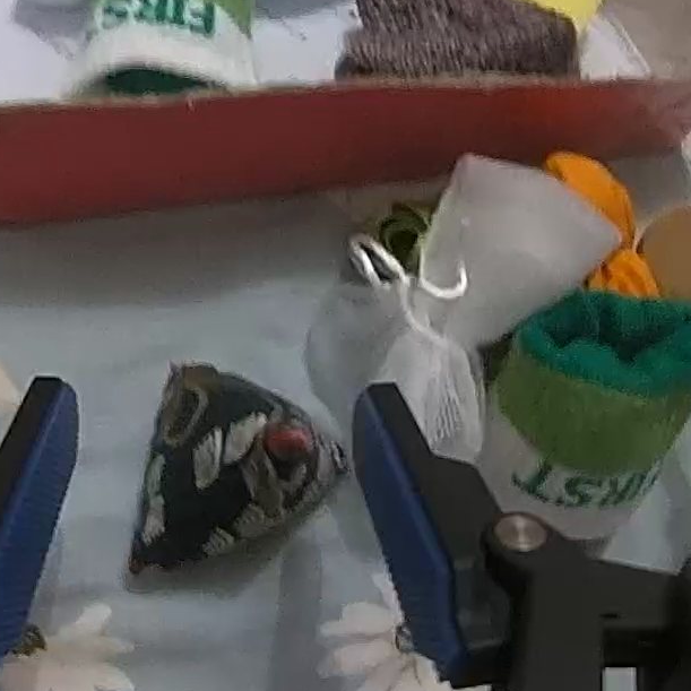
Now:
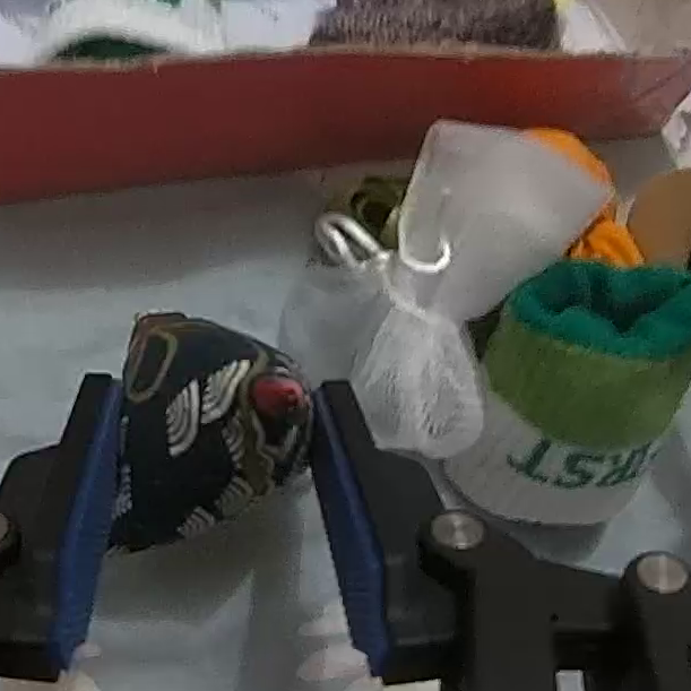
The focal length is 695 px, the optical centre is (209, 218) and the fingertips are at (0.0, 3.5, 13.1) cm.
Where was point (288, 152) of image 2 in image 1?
[318, 173]
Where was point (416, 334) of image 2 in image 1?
[425, 355]
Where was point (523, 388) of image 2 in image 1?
[528, 414]
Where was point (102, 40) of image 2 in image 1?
[138, 70]
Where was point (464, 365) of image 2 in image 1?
[468, 387]
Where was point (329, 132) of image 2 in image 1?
[356, 154]
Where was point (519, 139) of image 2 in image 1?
[537, 177]
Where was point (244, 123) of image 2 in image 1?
[275, 151]
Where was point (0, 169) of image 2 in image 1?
[42, 194]
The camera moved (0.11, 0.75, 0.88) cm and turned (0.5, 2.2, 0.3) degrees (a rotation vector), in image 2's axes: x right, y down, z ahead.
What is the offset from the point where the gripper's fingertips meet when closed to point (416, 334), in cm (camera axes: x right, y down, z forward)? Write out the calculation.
Same point in image 1: (425, 355)
Lens distortion: too large to triangulate
Estimated depth ≈ 13.4 cm
Right of the camera ≈ 4.2 cm
Down from the camera ≈ 2.3 cm
From the fingertips = (right, down, depth) − fingertips = (4.2, 2.3, 13.4) − (0.0, 3.5, 13.1) = (4.2, -1.2, 0.3) cm
Between the fingers? maybe
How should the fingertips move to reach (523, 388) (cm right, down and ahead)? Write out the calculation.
Same point in image 1: (528, 414)
Lens distortion: too large to triangulate
Estimated depth ≈ 12.4 cm
Right of the camera ≈ 6.2 cm
Down from the camera ≈ 3.3 cm
From the fingertips = (right, down, depth) − fingertips = (6.2, 3.3, 12.4) − (0.0, 3.5, 13.1) = (6.2, -0.2, -0.7) cm
Between the fingers? no
